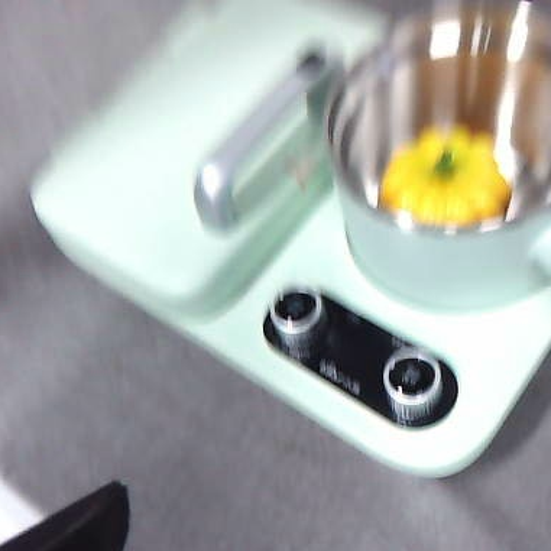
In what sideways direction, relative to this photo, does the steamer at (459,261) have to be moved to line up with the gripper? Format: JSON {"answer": "left"}
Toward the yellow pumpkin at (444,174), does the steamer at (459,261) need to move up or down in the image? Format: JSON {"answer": "up"}
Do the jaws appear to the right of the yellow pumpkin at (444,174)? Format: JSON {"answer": false}
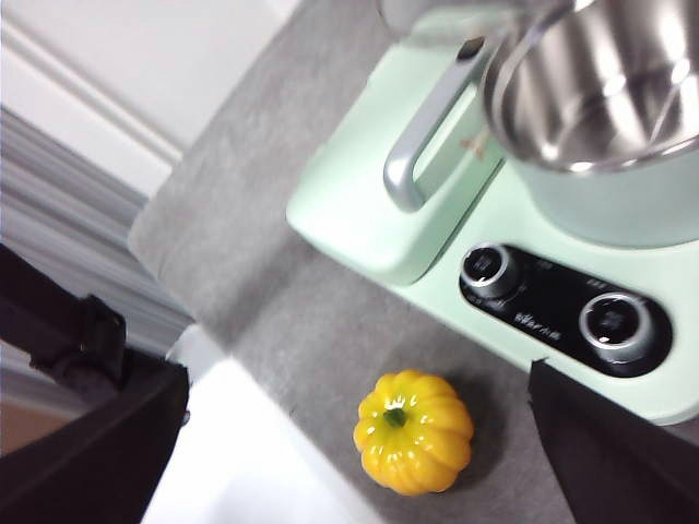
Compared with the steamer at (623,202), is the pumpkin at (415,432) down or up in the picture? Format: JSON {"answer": "down"}
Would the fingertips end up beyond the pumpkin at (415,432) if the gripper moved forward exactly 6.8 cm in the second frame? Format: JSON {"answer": false}
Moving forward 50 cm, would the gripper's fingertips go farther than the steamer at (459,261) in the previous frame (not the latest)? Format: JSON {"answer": true}
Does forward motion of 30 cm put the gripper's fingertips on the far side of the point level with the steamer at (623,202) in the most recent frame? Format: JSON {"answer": true}
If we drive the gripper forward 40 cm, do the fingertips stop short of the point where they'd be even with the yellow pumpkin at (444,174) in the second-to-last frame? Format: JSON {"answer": false}
